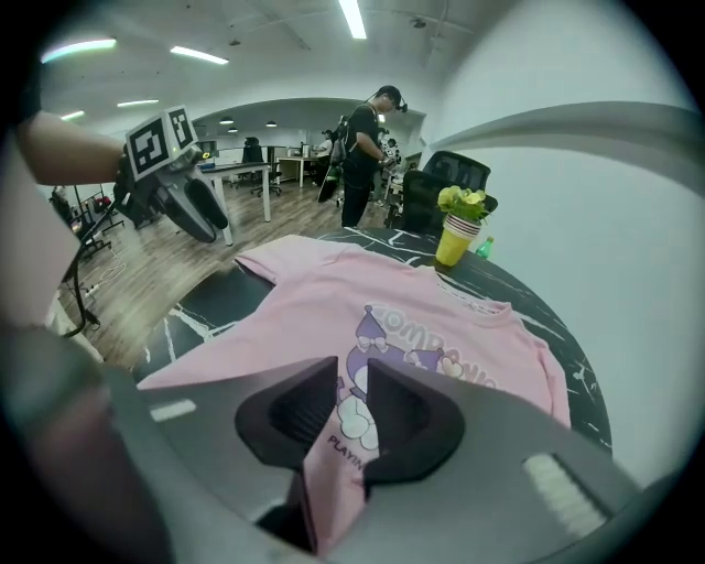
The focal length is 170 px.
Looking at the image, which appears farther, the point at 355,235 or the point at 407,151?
the point at 407,151

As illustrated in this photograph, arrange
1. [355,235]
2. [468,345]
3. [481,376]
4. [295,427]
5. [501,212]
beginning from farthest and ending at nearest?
[501,212]
[355,235]
[468,345]
[481,376]
[295,427]

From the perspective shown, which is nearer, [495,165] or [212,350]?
[212,350]

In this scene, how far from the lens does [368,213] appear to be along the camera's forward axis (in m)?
2.89

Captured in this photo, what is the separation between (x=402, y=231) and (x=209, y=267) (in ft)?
5.21

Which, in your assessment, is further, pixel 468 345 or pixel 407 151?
pixel 407 151

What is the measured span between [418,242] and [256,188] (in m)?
3.91

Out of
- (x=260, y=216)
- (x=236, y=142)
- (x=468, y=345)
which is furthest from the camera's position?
(x=236, y=142)

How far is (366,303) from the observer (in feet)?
0.69

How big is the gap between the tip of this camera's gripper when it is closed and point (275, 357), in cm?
7.7

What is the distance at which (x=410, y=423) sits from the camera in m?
0.07

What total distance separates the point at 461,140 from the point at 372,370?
2595 mm

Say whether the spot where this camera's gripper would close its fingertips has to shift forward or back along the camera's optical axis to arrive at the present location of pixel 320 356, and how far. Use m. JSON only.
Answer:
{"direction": "forward", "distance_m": 0.042}

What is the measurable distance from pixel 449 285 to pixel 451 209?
156mm

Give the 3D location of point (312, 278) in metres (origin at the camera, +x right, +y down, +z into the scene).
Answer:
(-0.061, 0.001, 0.223)

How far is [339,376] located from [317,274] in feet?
0.45

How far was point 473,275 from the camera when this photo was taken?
13.04 inches

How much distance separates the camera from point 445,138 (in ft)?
5.73

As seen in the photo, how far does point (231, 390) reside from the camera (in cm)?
5.0

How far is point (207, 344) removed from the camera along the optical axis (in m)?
0.13

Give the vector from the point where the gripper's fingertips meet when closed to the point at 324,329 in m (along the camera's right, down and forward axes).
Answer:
(-0.028, 0.003, 0.065)

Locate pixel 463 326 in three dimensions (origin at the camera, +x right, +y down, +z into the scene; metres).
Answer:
(0.149, 0.069, 0.205)

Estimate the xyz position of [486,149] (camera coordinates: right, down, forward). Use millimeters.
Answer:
(1187, -1178, 1060)

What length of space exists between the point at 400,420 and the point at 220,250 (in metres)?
1.92

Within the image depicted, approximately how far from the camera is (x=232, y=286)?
20.1cm

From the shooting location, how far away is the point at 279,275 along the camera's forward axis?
0.703 ft

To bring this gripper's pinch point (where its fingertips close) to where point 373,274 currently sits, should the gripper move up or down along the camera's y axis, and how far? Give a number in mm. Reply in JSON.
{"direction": "up", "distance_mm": 57}
